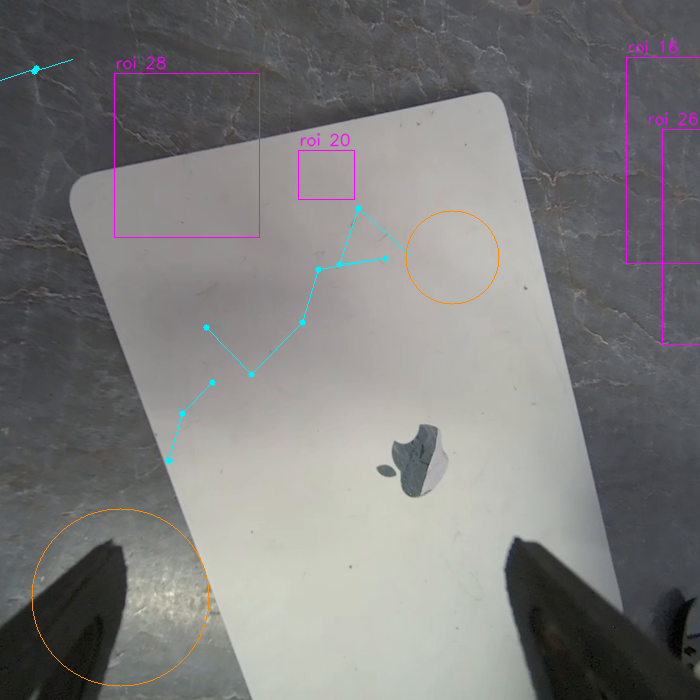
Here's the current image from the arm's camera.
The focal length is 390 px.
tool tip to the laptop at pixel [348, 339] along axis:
4 inches
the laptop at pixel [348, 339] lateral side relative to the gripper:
right
